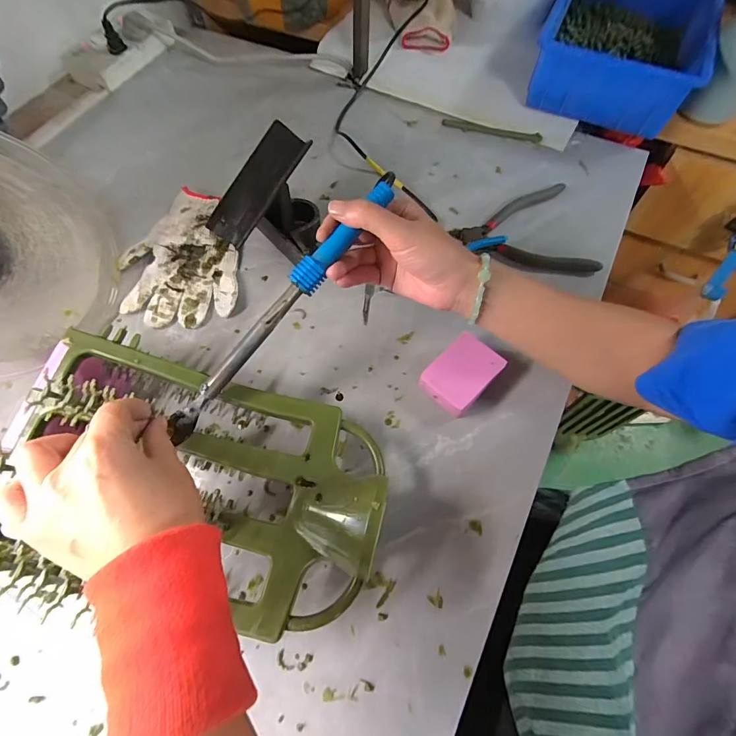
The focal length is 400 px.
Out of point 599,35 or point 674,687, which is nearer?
point 674,687

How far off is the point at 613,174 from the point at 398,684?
622 mm

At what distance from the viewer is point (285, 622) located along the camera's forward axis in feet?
0.942

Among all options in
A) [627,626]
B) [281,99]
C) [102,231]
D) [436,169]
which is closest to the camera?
[627,626]

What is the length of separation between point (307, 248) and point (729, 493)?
40.4cm

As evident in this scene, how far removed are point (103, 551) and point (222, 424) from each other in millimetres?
194

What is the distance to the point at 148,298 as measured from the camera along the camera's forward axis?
46.2cm

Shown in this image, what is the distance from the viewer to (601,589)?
27.7 centimetres

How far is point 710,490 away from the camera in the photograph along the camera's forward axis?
22.4cm

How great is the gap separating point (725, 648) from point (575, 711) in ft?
0.469

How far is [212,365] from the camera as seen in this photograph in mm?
428

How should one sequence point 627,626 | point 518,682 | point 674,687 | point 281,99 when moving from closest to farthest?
point 674,687
point 627,626
point 518,682
point 281,99

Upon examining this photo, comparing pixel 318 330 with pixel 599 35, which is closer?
pixel 318 330

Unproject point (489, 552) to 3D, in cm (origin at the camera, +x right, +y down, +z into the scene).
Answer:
(10.5, 16.1, 34.4)

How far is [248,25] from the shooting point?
73.4 cm

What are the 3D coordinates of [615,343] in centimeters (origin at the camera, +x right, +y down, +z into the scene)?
(21.7, -2.2, 34.8)

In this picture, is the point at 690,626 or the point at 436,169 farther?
the point at 436,169

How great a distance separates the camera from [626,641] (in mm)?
235

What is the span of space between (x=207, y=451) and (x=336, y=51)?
700mm

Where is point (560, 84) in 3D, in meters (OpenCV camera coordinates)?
(0.258, -0.381, 0.532)

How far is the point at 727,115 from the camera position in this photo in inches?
21.59

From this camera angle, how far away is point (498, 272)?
0.326m

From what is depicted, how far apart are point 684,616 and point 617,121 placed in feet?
2.006
